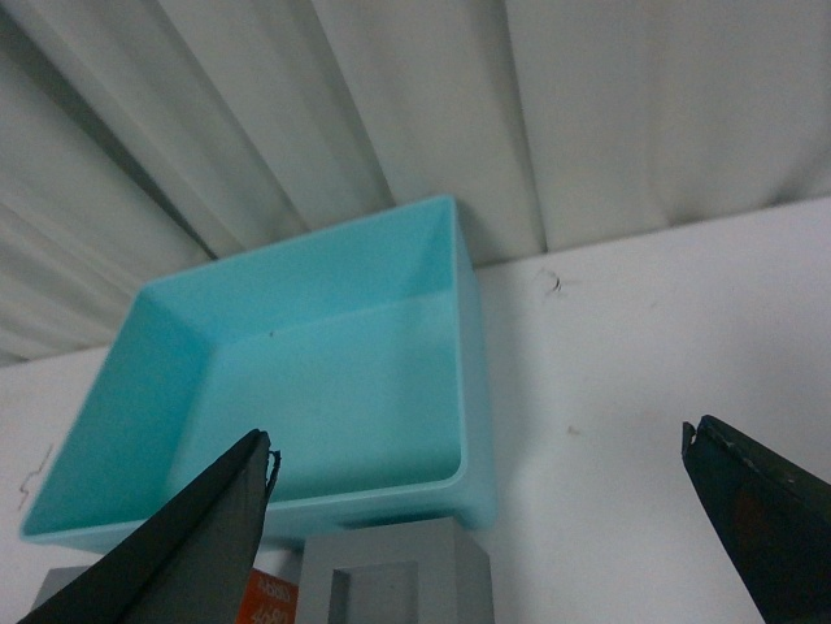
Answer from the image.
Q1. Determine if the end effector, advanced 7 centimetres along its pointing direction, would still be short of the square-recess cube at (396, 577).
A: No
B: Yes
A1. A

Q2. The square-recess cube at (396, 577) on the left side of the tool?
A: No
B: Yes
A2. B

